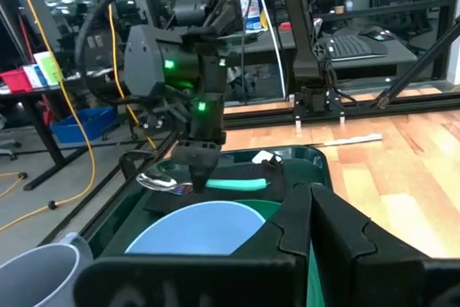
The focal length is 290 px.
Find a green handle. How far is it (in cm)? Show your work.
Location: (256, 185)
Edge pixels: (206, 185), (266, 184)
Size in the image = sqrt((266 - 206)^2 + (185 - 184)^2) = 60 px
Real size: about 9.9 cm
Depth = focal length * real size / size in the image = 290 * 9.9 / 60 = 47.9 cm
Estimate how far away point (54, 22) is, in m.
3.301
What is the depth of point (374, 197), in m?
0.439
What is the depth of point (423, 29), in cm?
364.2
